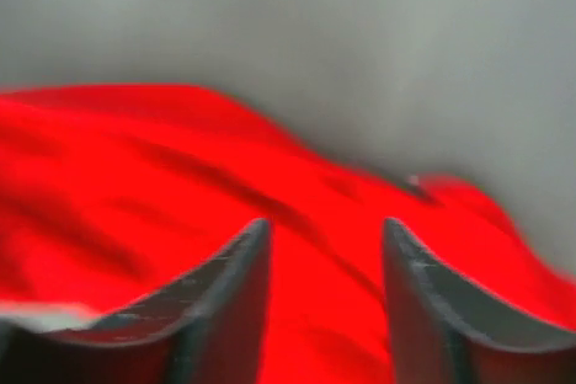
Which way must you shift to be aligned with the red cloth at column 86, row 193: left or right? Left, judging by the image.
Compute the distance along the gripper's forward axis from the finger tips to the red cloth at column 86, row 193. 103 millimeters along the approach axis.
